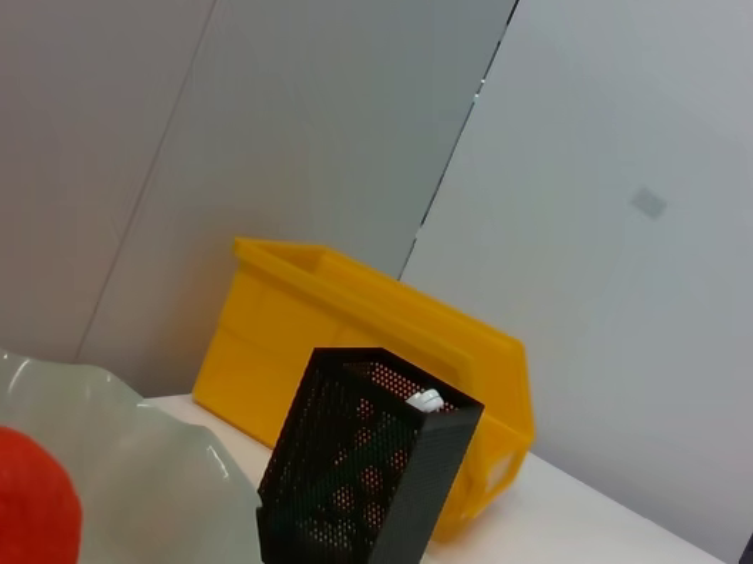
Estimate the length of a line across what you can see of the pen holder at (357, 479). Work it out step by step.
True size ≈ 9.5 cm
Edges: (278, 438), (443, 504)
Size in the image = √((443 − 278)² + (504 − 438)²) = 178 px
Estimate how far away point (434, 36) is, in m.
0.777
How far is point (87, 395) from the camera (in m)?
0.430
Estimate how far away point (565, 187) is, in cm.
85.5
